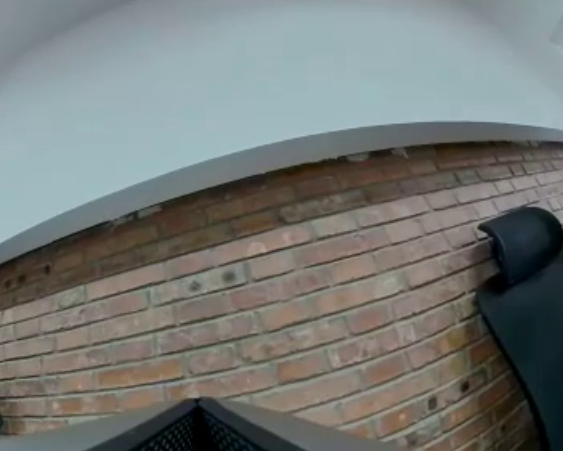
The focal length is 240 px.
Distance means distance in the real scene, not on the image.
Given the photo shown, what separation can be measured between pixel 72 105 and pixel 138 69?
0.828 feet

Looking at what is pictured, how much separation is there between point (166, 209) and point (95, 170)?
0.207m

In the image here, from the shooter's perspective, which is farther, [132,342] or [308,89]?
[308,89]

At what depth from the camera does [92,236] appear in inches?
21.32

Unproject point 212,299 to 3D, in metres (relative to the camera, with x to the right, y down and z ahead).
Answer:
(-0.149, 0.163, 0.506)

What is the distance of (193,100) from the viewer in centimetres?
59.6

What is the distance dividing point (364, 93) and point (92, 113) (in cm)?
77.1

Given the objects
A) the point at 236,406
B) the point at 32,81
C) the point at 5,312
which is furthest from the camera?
the point at 32,81

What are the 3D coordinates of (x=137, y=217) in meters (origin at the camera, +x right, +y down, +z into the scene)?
(-0.381, -0.036, 0.580)

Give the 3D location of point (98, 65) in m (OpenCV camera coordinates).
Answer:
(-0.643, -0.683, 0.722)

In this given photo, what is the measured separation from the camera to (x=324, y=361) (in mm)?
474

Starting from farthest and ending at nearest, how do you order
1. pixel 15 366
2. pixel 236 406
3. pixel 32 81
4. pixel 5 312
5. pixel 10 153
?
pixel 32 81 → pixel 10 153 → pixel 5 312 → pixel 15 366 → pixel 236 406

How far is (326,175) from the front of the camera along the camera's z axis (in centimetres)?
69.0

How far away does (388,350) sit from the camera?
19.73 inches

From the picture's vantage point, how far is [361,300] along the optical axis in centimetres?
54.5

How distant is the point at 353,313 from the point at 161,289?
1.466 ft

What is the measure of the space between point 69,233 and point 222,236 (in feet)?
1.400

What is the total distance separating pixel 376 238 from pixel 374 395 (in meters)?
0.362

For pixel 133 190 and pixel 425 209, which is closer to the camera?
pixel 133 190

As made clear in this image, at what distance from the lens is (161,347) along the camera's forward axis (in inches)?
17.26

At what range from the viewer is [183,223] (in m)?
0.584

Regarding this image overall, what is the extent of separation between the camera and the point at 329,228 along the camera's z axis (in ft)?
2.028

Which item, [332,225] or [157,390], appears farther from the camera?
[332,225]
